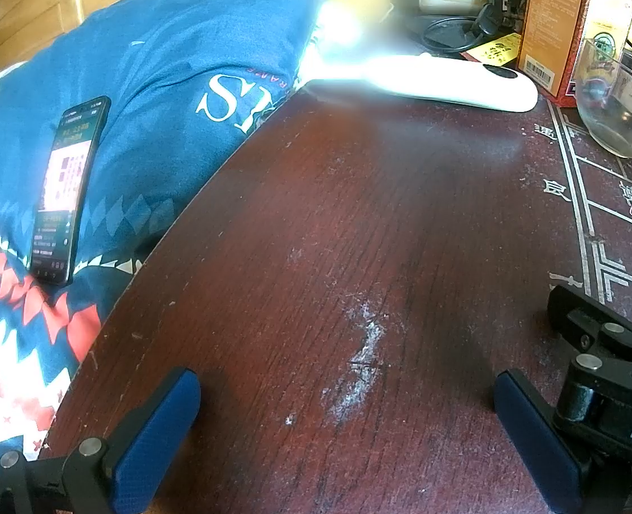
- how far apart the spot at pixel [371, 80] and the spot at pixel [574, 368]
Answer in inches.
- I get 10 in.
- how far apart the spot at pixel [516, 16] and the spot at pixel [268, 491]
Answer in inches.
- I get 19 in.
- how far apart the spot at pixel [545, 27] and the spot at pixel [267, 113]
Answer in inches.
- I get 11 in.
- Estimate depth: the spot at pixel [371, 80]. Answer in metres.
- Approximately 0.25 m.
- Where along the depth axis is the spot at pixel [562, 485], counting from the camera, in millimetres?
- Depth: 52 mm.
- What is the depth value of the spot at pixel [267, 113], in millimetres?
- 269 mm from the camera.
